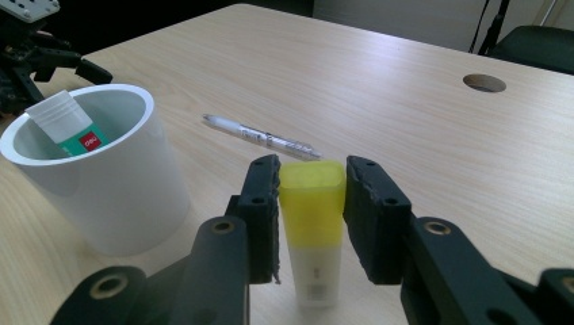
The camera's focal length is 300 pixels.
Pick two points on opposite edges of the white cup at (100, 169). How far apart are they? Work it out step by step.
Real size ≈ 8.4 cm
Opposite edges: (59, 211), (156, 115)
Size in the image = √((156 − 59)² + (211 − 115)²) = 136 px
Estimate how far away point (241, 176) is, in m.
0.271
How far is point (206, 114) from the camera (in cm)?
35.1
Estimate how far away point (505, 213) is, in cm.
23.1
